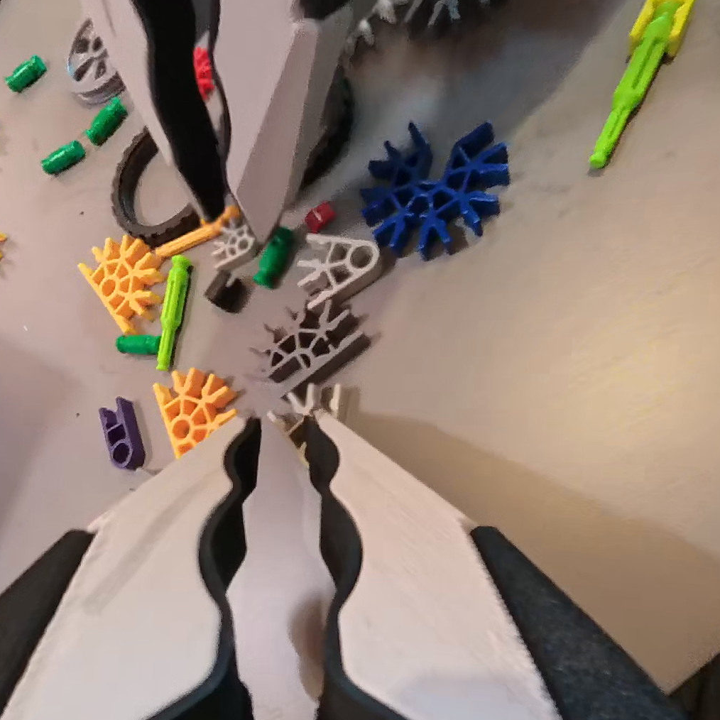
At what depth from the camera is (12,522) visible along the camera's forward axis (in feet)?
0.602

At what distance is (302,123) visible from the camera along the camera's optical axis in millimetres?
141

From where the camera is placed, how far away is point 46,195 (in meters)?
0.230

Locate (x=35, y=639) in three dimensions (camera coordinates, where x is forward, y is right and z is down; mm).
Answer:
(65, -43, 37)

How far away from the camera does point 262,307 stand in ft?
0.580

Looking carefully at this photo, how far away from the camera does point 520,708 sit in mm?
63

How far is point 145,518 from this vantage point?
0.296 ft

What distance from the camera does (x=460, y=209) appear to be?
0.159 meters

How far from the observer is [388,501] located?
0.100m

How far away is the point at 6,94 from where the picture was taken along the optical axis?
259 mm
